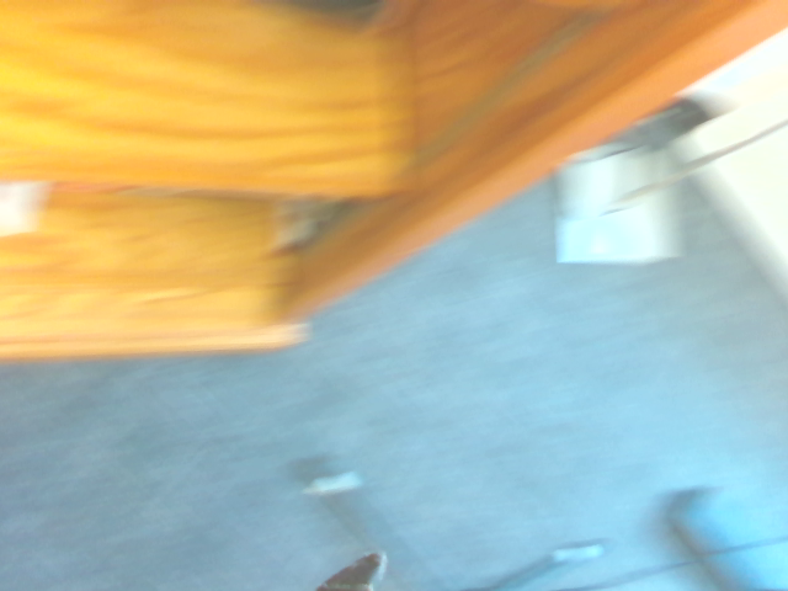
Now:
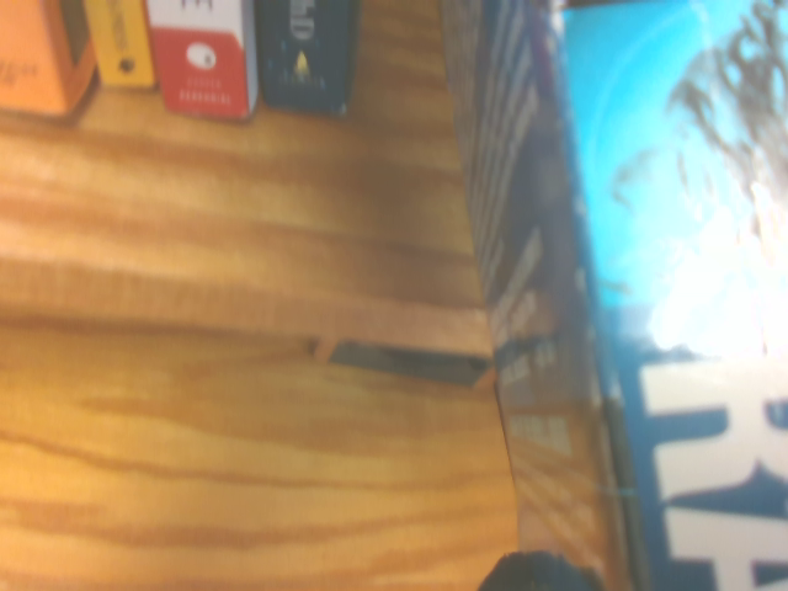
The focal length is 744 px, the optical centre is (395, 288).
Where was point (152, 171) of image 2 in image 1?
out of view
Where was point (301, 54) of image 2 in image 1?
out of view
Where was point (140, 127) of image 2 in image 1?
out of view
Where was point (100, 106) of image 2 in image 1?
out of view
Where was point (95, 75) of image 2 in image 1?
out of view
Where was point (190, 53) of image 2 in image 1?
out of view
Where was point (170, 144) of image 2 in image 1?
out of view
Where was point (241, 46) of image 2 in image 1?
out of view
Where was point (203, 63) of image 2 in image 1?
out of view
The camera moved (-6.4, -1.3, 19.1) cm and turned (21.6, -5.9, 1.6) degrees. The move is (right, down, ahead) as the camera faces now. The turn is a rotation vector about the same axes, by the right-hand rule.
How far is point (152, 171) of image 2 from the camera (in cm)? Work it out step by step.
In image 1: out of view, so can't triangulate
Depth by eye ≈ 18.7 cm
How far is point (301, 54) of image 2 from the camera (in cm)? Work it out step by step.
In image 1: out of view, so can't triangulate
Depth by eye ≈ 19.9 cm
